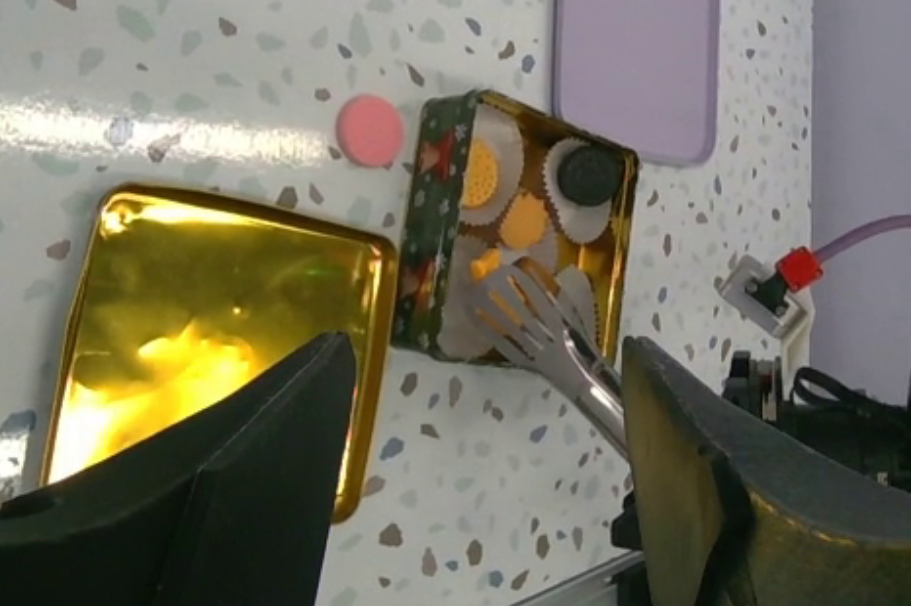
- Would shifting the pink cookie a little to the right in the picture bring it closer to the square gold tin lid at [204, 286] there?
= no
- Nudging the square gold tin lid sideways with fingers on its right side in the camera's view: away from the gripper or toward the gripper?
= away from the gripper
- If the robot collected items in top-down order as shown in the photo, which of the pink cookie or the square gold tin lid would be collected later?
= the square gold tin lid
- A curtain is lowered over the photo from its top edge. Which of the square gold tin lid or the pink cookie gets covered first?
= the pink cookie
